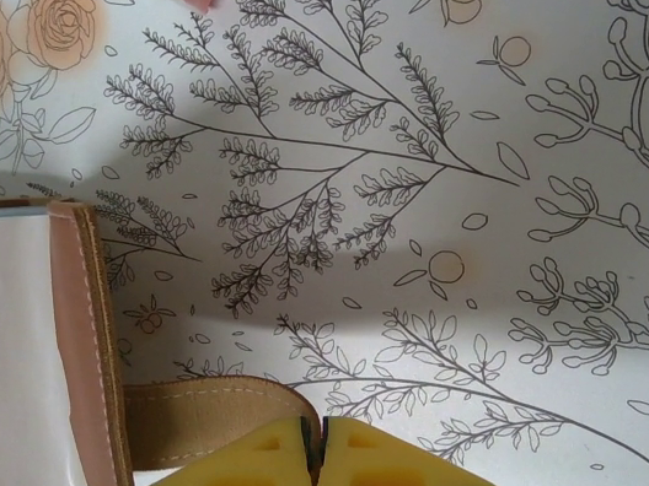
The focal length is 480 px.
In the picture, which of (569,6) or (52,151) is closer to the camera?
(569,6)

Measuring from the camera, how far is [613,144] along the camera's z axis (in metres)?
0.114

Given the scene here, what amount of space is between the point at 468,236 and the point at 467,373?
1.48 inches

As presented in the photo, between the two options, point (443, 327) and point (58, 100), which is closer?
point (443, 327)

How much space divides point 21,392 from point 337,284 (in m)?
0.098

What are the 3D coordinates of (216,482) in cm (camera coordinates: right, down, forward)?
(-1.5, 3.5, 6.7)

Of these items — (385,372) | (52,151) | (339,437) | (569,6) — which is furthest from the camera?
(52,151)

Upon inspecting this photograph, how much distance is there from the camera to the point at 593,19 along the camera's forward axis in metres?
0.113

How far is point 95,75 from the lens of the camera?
0.148 m

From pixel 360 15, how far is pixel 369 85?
1.8cm

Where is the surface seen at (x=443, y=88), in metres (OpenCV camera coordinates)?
(0.030, -0.039, 0.123)

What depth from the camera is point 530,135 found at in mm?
119

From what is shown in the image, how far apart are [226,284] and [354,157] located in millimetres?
54

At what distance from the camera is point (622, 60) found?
11.2 cm

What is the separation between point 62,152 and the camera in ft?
0.509

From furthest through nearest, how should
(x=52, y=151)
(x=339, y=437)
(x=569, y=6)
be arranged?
(x=52, y=151) > (x=569, y=6) > (x=339, y=437)

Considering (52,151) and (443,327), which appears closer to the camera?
(443,327)

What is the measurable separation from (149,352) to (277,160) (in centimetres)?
7.8

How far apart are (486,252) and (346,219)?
0.124ft

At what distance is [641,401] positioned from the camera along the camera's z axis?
0.120m

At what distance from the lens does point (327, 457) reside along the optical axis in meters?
0.073

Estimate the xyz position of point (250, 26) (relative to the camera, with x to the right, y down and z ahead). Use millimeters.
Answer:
(-21, -60, 134)

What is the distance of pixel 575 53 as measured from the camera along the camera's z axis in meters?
0.114
